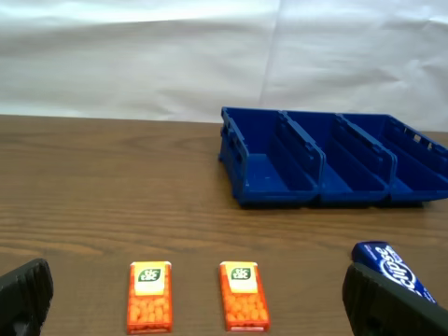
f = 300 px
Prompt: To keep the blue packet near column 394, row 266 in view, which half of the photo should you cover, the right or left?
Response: Left.

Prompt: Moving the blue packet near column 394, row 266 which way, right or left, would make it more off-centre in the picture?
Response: Right.

